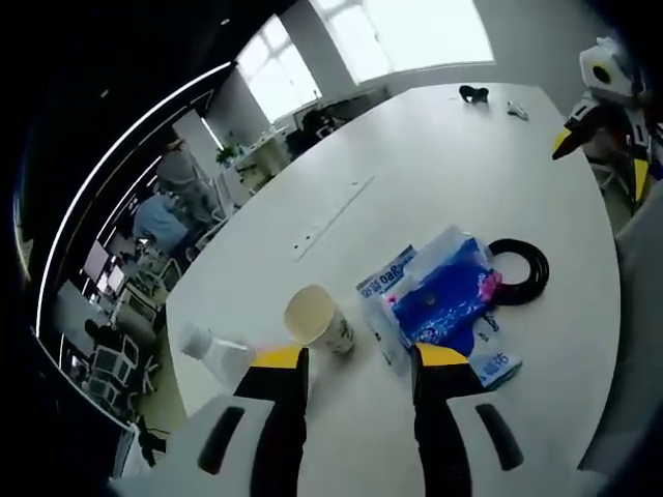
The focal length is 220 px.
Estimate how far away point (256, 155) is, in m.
3.40
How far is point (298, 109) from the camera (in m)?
2.99
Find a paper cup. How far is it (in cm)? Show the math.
Location: (316, 323)
Opposite edges: (296, 293), (336, 353)
Size in pixels = √((336 − 296)² + (353 − 293)²) = 72 px
Physical size ≈ 8.7 cm
Depth = focal length × physical size / size in pixels = 220 × 8.7 / 72 = 26.6 cm
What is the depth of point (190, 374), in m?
0.35
